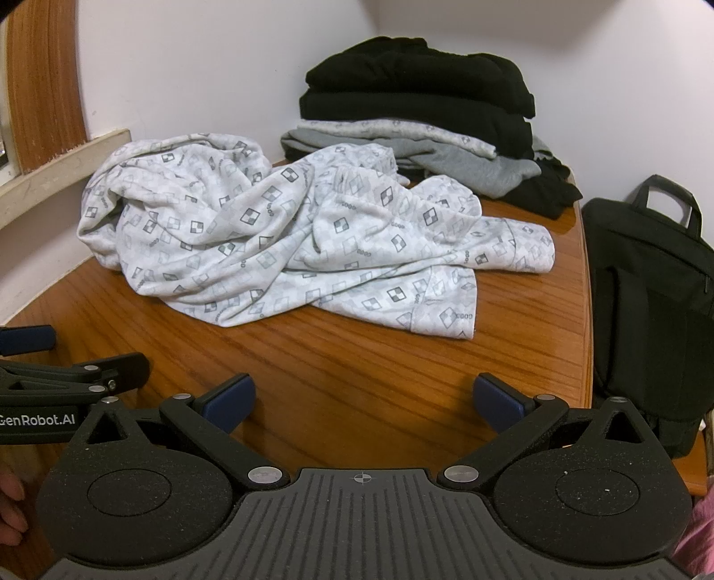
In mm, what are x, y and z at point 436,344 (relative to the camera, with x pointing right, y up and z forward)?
(40, -28, 189)

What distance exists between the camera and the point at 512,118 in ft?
1.118

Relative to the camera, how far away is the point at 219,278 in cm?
18.9

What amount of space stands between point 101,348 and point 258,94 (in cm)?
38.3

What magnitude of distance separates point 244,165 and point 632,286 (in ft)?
1.781

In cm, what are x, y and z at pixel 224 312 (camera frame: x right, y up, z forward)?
(-8.5, -1.1, 19.6)

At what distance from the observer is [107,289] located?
22.5 centimetres

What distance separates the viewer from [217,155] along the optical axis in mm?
222

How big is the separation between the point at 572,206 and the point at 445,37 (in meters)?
0.421

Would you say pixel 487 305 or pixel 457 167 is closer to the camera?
pixel 487 305

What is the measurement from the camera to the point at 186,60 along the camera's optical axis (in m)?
0.283

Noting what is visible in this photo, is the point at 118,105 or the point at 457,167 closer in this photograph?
the point at 118,105

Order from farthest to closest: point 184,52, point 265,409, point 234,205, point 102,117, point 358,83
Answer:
1. point 358,83
2. point 184,52
3. point 102,117
4. point 234,205
5. point 265,409

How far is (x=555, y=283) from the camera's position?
239 millimetres

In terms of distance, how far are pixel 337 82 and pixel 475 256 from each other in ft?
1.139

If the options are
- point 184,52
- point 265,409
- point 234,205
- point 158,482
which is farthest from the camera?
point 184,52

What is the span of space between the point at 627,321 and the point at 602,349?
0.244 feet

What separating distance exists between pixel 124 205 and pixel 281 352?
0.559 ft

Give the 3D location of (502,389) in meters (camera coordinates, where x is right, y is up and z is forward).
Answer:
(0.049, -0.034, 0.111)

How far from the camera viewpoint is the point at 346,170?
0.210m

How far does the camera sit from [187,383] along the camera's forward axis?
15.9 cm

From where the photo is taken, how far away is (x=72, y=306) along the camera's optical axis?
0.207m

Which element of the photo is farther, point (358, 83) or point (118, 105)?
point (358, 83)
